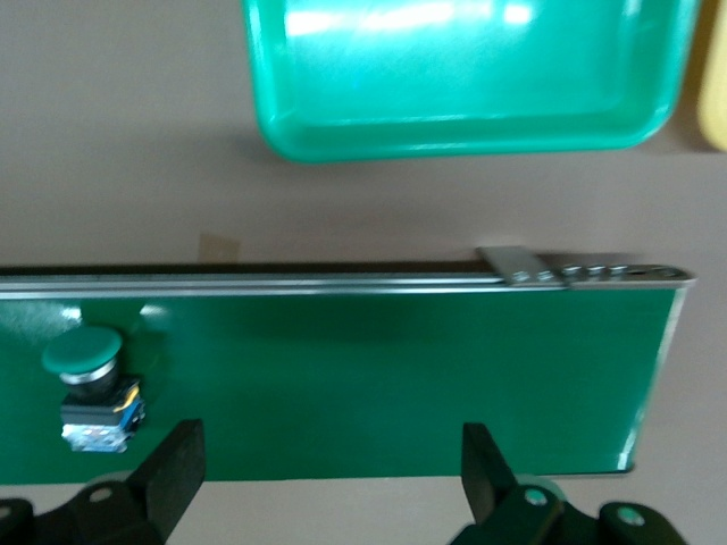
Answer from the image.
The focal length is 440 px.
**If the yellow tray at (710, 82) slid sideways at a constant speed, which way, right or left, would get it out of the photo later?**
Left

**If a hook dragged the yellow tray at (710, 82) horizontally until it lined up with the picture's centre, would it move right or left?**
Left

